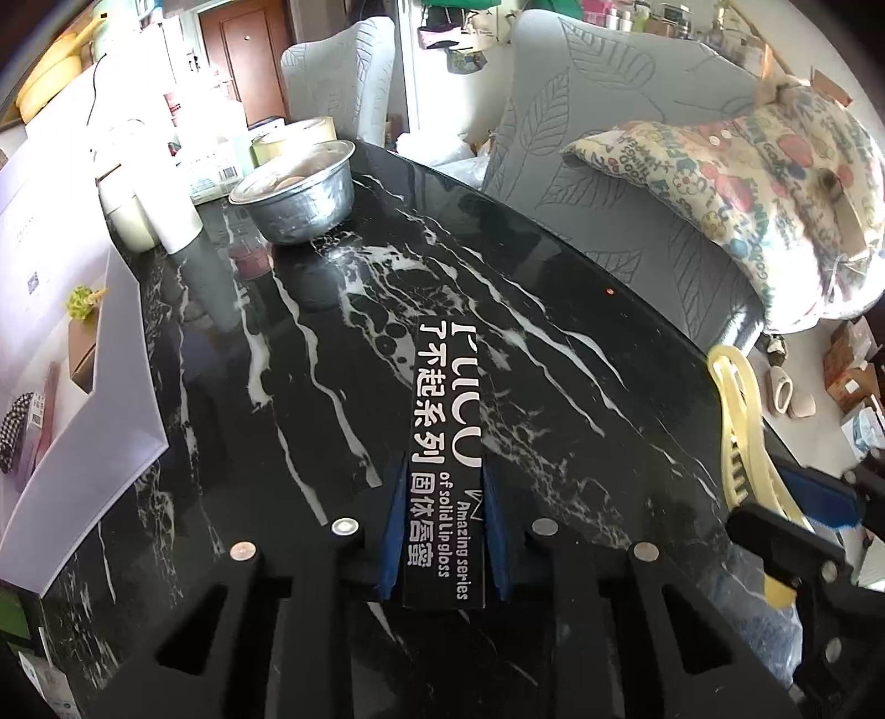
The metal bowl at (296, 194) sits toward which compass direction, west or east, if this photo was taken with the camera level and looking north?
West
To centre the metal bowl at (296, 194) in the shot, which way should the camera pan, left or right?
Left
